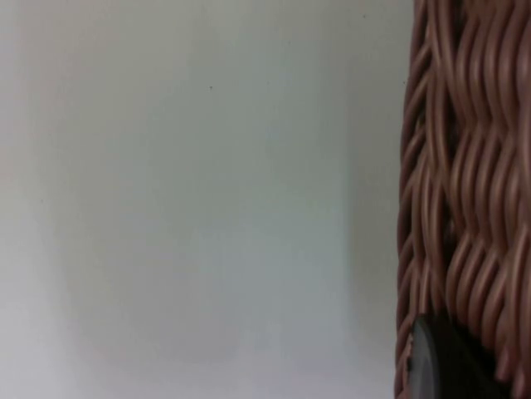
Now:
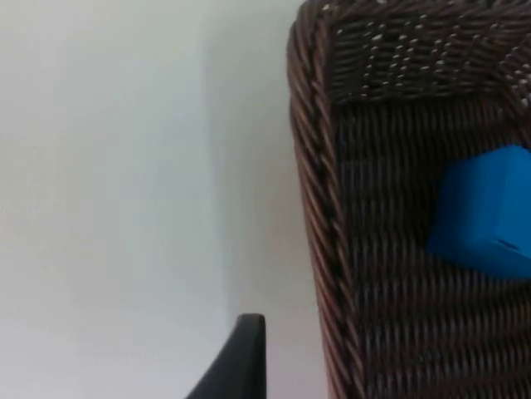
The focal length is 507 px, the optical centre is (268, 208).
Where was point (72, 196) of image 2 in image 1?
out of view
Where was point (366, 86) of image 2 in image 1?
out of view
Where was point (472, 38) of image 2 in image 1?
out of view
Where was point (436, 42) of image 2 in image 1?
out of view
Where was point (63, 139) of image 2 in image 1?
out of view
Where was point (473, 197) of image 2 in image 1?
out of view
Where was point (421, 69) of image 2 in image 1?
out of view
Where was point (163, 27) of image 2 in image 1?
out of view
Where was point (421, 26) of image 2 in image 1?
out of view
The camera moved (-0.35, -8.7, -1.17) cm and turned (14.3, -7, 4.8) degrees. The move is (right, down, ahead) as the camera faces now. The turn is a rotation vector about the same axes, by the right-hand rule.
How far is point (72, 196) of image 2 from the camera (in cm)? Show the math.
Match in image 1: out of view, so can't triangulate
Estimated depth ≈ 24.7 cm
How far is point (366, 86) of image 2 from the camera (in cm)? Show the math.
Match in image 1: out of view, so can't triangulate
Estimated depth ≈ 27.1 cm
